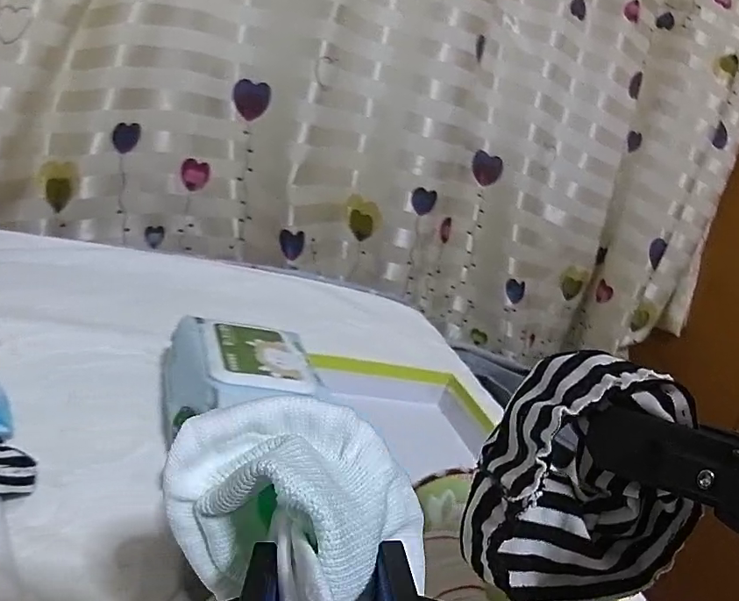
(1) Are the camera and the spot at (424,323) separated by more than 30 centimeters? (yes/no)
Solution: yes
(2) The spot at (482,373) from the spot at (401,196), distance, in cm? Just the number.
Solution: 31.2
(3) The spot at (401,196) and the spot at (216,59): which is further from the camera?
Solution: spot at (401,196)
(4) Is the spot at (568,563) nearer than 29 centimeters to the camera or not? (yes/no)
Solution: yes
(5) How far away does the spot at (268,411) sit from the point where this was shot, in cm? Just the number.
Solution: 11.8
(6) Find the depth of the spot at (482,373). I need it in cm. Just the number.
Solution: 85.4
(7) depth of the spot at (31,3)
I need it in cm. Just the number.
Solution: 50.0
